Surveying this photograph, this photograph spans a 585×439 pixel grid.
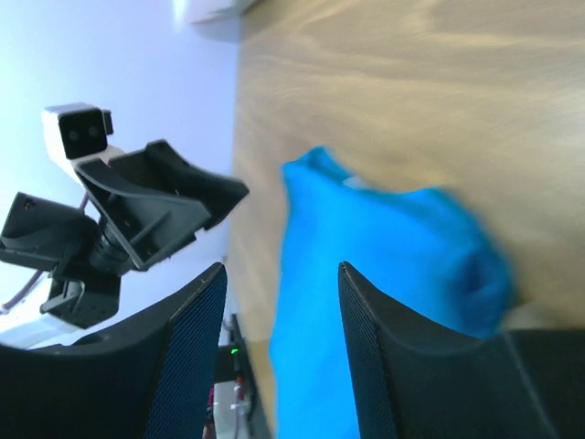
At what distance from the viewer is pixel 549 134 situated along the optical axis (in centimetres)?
11.6

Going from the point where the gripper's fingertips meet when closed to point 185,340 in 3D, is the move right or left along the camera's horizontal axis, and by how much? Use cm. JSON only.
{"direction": "left", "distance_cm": 2.3}

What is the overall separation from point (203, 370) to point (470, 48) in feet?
0.52

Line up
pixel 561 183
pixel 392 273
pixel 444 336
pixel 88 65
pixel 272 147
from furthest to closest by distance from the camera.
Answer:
pixel 88 65
pixel 272 147
pixel 392 273
pixel 561 183
pixel 444 336

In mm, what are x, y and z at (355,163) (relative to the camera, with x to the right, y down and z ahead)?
(40, -39, 241)

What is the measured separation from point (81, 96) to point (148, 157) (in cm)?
45.1

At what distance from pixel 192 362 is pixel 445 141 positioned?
137 millimetres

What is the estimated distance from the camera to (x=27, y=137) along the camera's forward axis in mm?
654

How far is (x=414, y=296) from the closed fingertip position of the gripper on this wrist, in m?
0.06

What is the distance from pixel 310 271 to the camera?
274mm

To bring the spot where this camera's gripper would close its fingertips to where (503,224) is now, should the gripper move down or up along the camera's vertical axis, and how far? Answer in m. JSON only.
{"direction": "up", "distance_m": 0.018}

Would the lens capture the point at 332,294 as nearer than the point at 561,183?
No

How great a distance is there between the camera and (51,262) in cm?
34.4

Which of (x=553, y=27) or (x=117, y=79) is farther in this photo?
(x=117, y=79)

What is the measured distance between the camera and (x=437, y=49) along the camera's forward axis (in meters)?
0.17

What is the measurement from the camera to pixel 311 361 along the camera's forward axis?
26.8 centimetres

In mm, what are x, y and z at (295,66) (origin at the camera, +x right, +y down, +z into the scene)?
(1, -153, 353)

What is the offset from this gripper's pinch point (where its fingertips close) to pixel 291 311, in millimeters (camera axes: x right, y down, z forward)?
(3, 57, 157)

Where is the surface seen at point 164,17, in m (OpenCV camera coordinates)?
(-0.236, -0.366, 0.638)

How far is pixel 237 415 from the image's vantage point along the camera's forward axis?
63.5 centimetres

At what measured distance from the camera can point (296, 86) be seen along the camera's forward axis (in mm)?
351

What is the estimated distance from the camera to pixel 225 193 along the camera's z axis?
300mm

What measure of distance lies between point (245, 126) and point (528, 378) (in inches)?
23.42

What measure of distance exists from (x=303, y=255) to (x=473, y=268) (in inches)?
6.36

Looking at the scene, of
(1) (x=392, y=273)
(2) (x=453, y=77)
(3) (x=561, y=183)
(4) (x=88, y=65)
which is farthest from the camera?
(4) (x=88, y=65)

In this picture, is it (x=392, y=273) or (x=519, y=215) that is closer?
(x=519, y=215)

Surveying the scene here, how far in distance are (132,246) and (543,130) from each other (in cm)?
27.7
